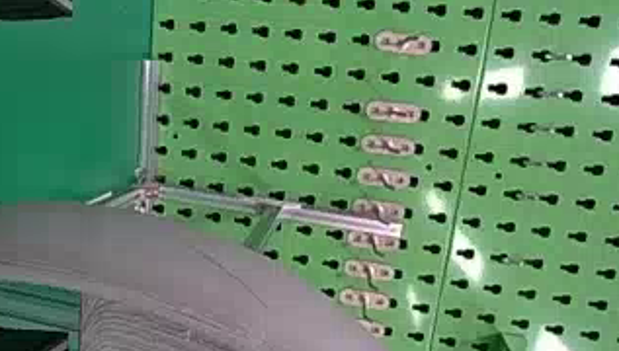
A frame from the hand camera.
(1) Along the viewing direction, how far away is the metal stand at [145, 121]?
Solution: Approx. 25.5 in.
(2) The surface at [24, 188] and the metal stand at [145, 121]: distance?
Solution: Approx. 10.1 in.
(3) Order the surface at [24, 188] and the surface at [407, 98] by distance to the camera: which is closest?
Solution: The surface at [24, 188].
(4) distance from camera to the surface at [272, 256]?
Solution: Approx. 27.3 in.
